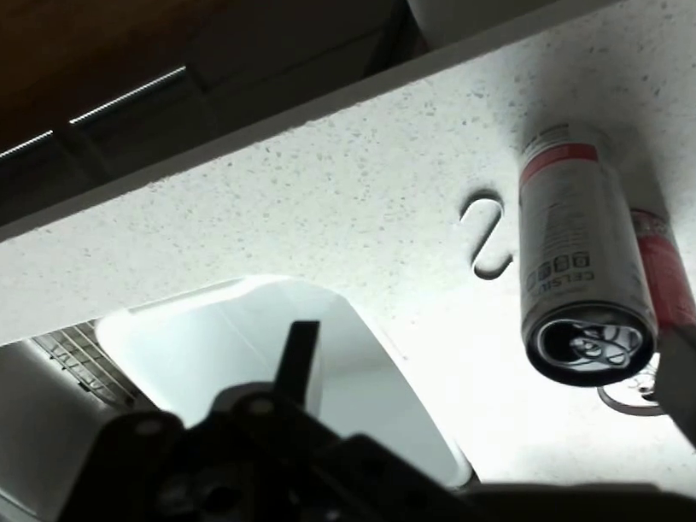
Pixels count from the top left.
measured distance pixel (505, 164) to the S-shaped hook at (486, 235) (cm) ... 5.7
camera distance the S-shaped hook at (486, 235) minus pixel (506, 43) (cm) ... 8.3
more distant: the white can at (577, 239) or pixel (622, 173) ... pixel (622, 173)
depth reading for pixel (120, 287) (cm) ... 54.0
